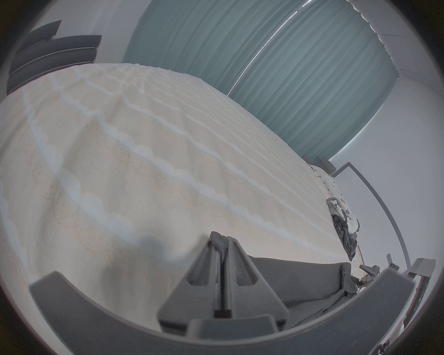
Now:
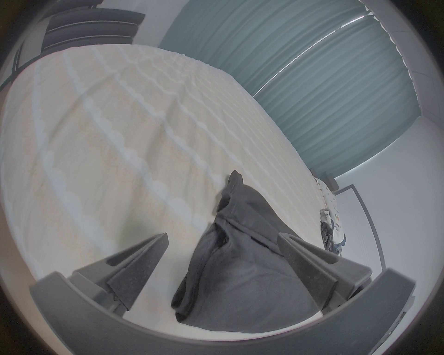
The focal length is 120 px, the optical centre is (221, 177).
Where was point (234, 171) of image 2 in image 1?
[209, 236]
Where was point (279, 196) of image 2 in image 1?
[288, 219]
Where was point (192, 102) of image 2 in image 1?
[131, 117]
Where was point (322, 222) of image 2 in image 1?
[333, 215]
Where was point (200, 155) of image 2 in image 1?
[136, 222]
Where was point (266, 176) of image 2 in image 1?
[266, 197]
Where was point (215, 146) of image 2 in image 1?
[168, 187]
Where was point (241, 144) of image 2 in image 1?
[219, 161]
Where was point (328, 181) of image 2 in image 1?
[323, 165]
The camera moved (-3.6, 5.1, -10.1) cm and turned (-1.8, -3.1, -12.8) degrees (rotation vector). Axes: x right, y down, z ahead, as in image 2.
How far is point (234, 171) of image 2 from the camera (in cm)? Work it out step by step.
In image 1: (209, 236)
Lens distortion: small
Without the rotation = (209, 236) rotated by (1.8, 3.1, 12.8) degrees = (204, 228)
Shift in y = 228 − 171 = 57 px
Pixels from centre = 228 − 177 = 51 px
Depth = (focal length × move down − pixels from centre × move ahead) / shift = (120 × 5.1 − 51 × (-10.1)) / 57 = (612 − (-515.1)) / 57 = 1127.1 / 57 = 19.8 cm
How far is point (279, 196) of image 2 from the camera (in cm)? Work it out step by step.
In image 1: (288, 219)
Lens distortion: too large to triangulate
Depth by eye ≈ 30.7 cm
